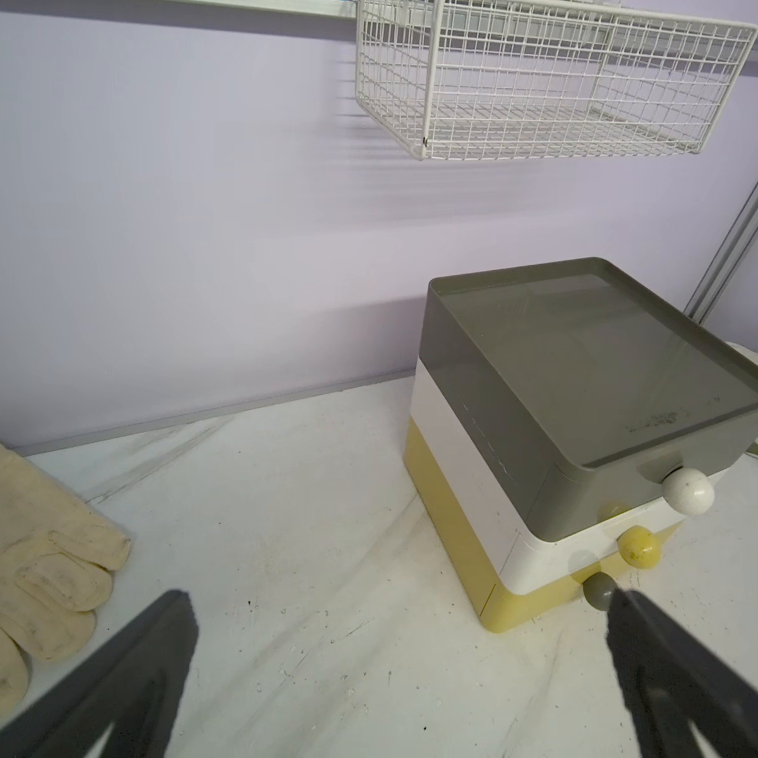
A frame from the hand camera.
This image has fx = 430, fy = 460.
the white knob @ (x=688, y=491) forward offset from the jaw tips along the gripper's pointing direction (millimeters) ... 147
gripper lateral delta to the white knob @ (x=688, y=491) (millimeters) ... 180 right
